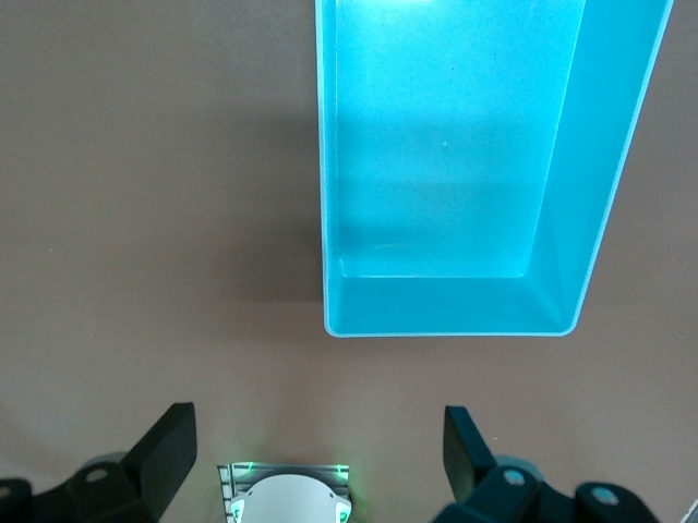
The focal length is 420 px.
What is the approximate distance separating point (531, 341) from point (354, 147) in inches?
12.85

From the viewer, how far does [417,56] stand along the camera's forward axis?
0.383m

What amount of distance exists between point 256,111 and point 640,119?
1.228 ft

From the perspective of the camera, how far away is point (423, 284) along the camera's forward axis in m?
0.471

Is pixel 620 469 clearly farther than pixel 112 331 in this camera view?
Yes

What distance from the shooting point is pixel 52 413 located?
22.57 inches

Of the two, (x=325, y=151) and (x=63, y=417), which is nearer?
(x=325, y=151)

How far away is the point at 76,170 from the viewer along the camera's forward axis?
425mm

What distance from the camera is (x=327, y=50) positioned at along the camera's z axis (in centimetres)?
32.6

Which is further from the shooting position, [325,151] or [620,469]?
[620,469]

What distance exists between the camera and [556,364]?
0.543 m

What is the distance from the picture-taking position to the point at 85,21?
14.46 inches

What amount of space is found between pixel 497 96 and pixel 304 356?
0.366 m

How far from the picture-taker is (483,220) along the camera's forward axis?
1.492 feet

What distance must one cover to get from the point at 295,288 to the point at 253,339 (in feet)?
0.300

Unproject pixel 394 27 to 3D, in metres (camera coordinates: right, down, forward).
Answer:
(0.038, -0.210, 0.373)

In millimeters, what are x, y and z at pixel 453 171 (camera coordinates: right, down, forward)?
(104, -94, 431)

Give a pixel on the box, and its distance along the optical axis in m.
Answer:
[611,165], 0.338 m
